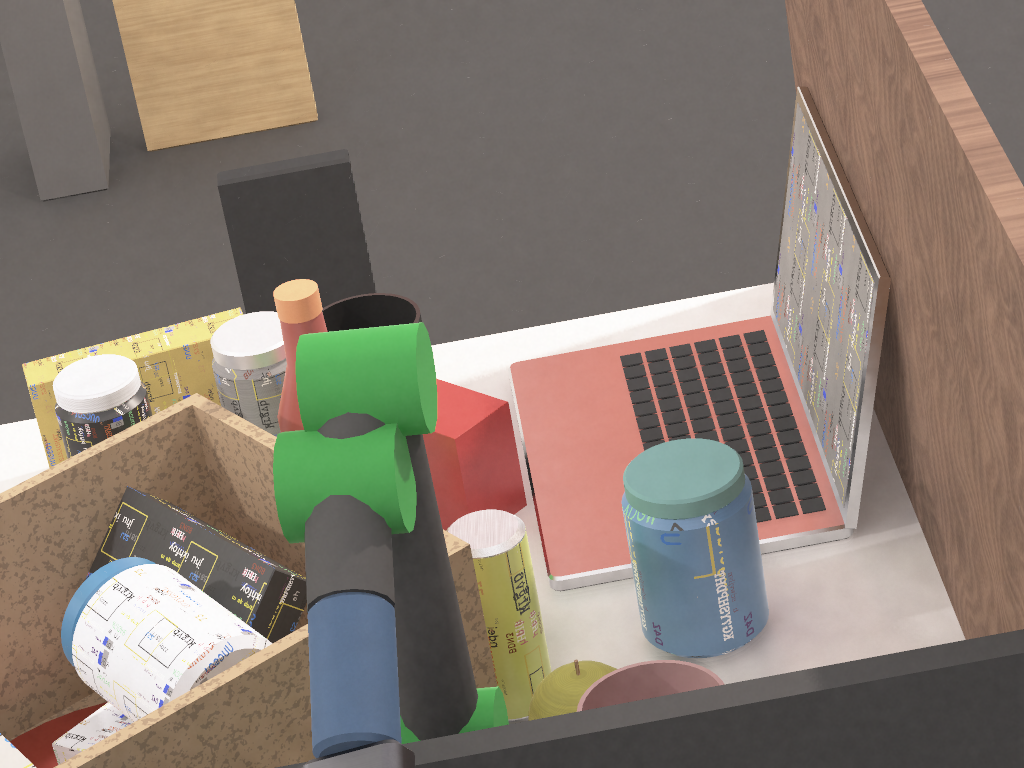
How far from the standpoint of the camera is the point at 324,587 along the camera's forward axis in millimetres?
1566

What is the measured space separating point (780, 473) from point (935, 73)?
1.663 feet

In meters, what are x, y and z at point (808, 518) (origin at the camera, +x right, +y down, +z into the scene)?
(0.203, 0.092, 2.197)

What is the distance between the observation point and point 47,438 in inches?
94.17

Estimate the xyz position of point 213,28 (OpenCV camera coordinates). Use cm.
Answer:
(-44.1, -52.6, 474.6)

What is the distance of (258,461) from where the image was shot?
209.9 cm

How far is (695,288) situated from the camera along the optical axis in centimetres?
419.8

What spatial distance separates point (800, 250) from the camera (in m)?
2.341

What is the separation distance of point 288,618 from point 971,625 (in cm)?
43.1

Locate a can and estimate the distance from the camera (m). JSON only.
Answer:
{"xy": [508, 604], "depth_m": 2.018}

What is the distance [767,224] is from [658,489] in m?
2.306

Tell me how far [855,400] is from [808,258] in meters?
0.189

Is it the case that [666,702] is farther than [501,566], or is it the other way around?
[501,566]

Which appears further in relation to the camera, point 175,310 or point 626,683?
point 175,310

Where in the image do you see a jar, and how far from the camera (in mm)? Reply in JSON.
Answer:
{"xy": [694, 548], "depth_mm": 2045}

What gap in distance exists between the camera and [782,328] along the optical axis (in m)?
2.403

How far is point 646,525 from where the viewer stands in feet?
6.724

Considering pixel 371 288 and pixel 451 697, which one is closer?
pixel 451 697

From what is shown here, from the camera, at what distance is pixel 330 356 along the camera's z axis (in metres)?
1.600
